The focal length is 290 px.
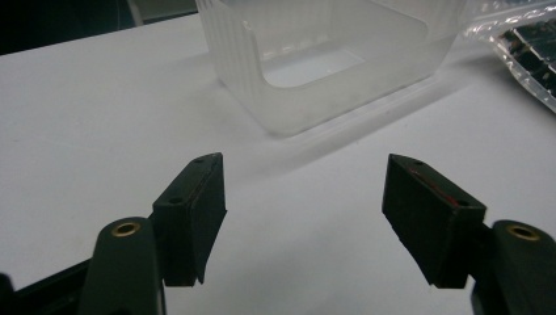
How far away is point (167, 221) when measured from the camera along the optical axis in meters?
0.070

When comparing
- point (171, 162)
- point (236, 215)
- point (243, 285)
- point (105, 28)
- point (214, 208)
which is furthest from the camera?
point (105, 28)

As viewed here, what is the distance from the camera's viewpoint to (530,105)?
275mm

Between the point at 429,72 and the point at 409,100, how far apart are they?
0.049 metres

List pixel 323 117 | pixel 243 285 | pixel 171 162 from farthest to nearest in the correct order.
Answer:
pixel 323 117
pixel 171 162
pixel 243 285

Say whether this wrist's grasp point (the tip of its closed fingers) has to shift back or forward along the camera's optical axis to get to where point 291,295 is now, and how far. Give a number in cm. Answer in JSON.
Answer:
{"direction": "forward", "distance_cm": 4.1}

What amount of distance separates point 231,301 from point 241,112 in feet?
0.533

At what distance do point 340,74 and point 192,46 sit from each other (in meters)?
0.219

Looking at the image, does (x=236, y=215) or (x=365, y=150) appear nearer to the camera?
(x=236, y=215)

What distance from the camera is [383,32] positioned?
0.935 feet

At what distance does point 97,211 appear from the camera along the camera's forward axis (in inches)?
7.51

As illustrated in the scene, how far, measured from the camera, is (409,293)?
0.511ft

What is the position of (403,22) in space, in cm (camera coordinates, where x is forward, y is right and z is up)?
(26.3, 11.6, 12.5)

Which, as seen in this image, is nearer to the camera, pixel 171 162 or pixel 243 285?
pixel 243 285

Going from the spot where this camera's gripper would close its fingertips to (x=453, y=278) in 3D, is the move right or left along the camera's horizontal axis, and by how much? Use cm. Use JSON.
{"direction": "right", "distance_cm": 3.6}

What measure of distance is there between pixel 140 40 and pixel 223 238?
1.013 feet

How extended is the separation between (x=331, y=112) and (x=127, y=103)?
193 millimetres

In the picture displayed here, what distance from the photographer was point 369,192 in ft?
0.664

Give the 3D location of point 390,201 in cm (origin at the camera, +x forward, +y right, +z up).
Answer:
(9.9, 3.9, -1.5)

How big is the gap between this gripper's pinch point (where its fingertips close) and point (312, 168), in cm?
10.5

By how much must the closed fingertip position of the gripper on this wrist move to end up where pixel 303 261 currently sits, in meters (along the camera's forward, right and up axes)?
(0.054, 0.005, -0.054)

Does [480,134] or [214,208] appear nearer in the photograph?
[214,208]

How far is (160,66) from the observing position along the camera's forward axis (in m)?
0.320

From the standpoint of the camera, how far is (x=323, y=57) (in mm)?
331

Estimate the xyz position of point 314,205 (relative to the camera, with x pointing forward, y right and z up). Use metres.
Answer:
(0.195, 0.024, -0.032)

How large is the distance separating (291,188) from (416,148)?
0.111m

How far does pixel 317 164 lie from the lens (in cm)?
22.0
